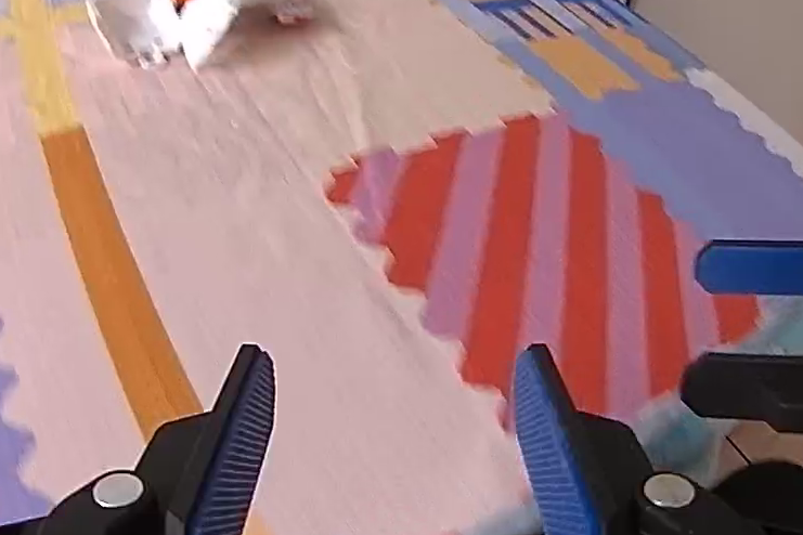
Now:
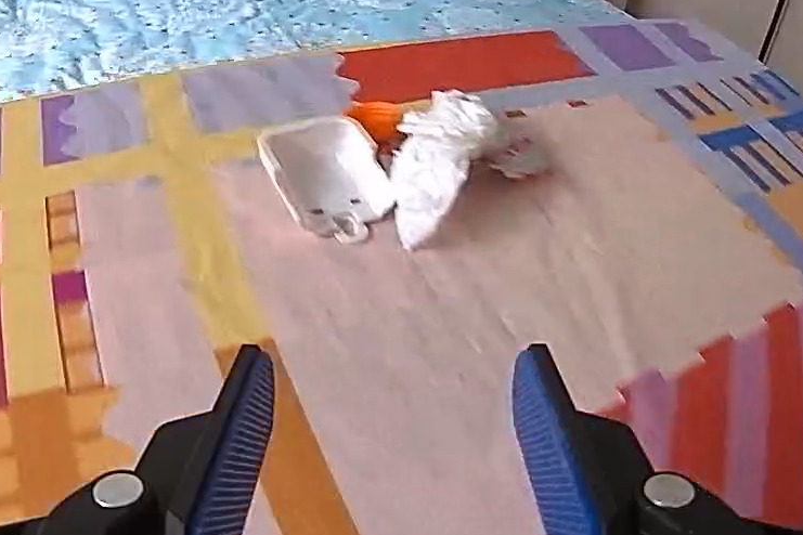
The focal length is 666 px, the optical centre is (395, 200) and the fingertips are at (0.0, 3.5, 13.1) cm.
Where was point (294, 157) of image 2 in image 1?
[114, 16]
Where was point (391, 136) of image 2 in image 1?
out of view
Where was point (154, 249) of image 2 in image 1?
[5, 80]
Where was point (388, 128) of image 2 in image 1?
out of view
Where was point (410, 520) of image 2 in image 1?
[166, 233]
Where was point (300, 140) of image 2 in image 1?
[120, 4]
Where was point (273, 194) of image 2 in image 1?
[97, 39]
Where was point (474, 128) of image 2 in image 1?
out of view
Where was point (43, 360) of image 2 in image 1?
out of view
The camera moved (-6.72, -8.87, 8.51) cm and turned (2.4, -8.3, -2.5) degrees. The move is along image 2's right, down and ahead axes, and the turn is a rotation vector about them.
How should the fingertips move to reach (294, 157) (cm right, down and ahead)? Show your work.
Match in image 1: (114, 16)
Lens distortion: too large to triangulate
Estimated depth ~ 33.6 cm
Right of the camera = (x - centre x) * depth / focal length = (294 - 395) * 33.6 / 666 = -5.1 cm
Down from the camera = (y - centre y) * depth / focal length = (157 - 200) * 33.6 / 666 = -2.2 cm
From the fingertips = (right, down, depth) - fingertips = (-5.1, -2.2, 33.6) - (0.0, 3.5, 13.1) = (-5.1, -5.7, 20.5) cm
Between the fingers? no
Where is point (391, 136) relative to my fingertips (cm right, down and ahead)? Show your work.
Match in image 1: out of view, so can't triangulate
Estimated depth ~ 36.4 cm
Right of the camera = (x - centre x) * depth / focal length = (391 - 395) * 36.4 / 666 = -0.2 cm
Down from the camera = (y - centre y) * depth / focal length = (136 - 200) * 36.4 / 666 = -3.5 cm
From the fingertips = (right, down, depth) - fingertips = (-0.2, -3.5, 36.4) - (0.0, 3.5, 13.1) = (-0.2, -7.0, 23.3) cm
Between the fingers? no
